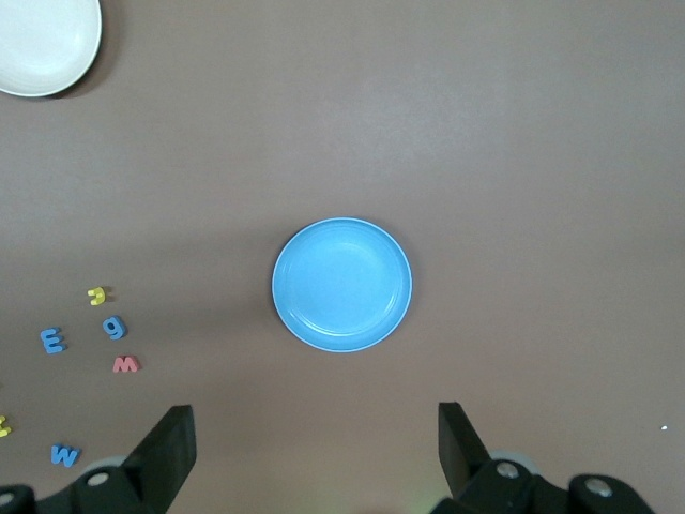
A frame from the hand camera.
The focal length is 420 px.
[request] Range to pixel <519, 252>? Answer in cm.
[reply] 60.7
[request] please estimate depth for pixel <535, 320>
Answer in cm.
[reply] 62.9
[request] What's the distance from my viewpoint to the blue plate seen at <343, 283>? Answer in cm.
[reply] 60.6
